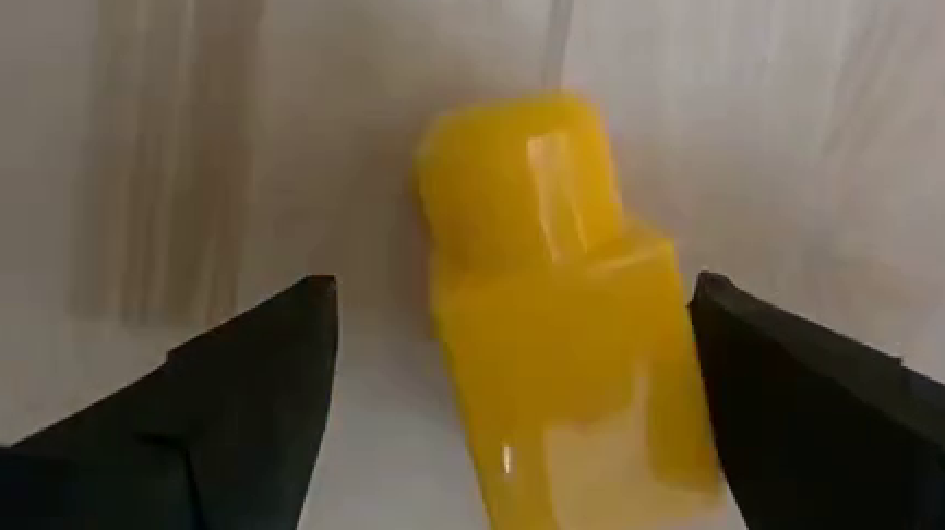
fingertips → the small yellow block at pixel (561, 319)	2.2 cm
